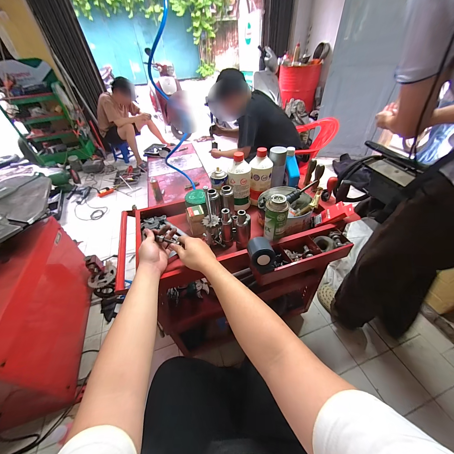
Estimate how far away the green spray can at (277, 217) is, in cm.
60.0
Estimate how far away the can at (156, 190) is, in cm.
167.8
